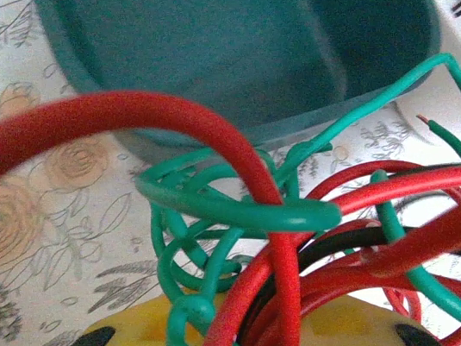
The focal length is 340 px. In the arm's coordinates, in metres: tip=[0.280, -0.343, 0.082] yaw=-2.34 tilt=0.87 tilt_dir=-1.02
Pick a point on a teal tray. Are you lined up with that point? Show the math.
Teal tray: pixel (228, 38)
Where the gripper would land if lowered vertically: (255, 290)
Offset right in the picture ≈ 0.002 m
Offset up in the picture ≈ 0.139 m
Picture right, in the arm's axes = (cos(yaw), sin(yaw)) = (cos(-2.34), sin(-2.34)) = (-0.696, -0.718)
Picture up, in the arm's axes = (-sin(yaw), cos(yaw)) = (0.718, -0.696)
Move = offset right · picture right + offset up · picture up = 0.002 · (-0.696, -0.718) + 0.139 · (0.718, -0.696) = (0.098, -0.098) m
New position = tip + move = (0.280, -0.343) + (0.098, -0.098) = (0.378, -0.441) m
Distance to move = √(0.098² + (-0.098)²) = 0.139 m
Lined up (within 0.02 m)? 0.139 ≥ 0.02, so no
